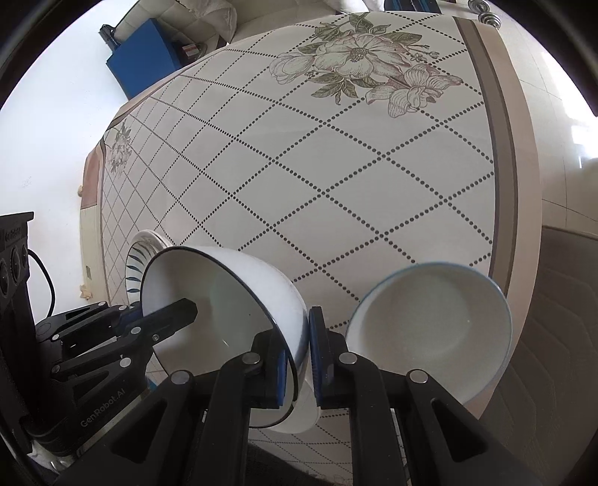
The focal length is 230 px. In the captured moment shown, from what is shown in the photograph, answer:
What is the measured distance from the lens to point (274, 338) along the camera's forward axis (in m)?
0.097

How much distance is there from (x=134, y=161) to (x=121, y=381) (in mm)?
425

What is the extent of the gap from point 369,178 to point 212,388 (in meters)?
0.176

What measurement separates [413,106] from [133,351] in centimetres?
26.0

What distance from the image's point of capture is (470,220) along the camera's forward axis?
0.141 m

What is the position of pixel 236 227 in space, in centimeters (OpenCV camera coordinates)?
(-6.5, -2.8, 23.8)

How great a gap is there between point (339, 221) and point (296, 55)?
18.8 centimetres

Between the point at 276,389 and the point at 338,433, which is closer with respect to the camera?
the point at 276,389

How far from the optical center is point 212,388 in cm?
6.9

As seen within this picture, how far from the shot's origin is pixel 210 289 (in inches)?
5.97

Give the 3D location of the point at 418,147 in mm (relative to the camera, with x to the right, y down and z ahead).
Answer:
(96, -85, 151)

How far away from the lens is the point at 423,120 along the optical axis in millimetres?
144

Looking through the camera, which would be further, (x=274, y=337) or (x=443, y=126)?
(x=443, y=126)

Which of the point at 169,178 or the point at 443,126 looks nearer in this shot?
the point at 443,126

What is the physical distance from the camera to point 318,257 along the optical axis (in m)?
0.203

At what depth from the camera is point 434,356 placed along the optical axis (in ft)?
0.542

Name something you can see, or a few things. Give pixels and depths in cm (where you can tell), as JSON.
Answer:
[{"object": "blue-rimmed bowl", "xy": [430, 325], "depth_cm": 16.6}, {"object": "tablecloth", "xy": [336, 180], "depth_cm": 18.5}, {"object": "padded seat", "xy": [553, 337]}, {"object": "plain white bowl", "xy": [299, 415], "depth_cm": 24.0}]

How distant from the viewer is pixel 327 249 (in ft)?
0.650
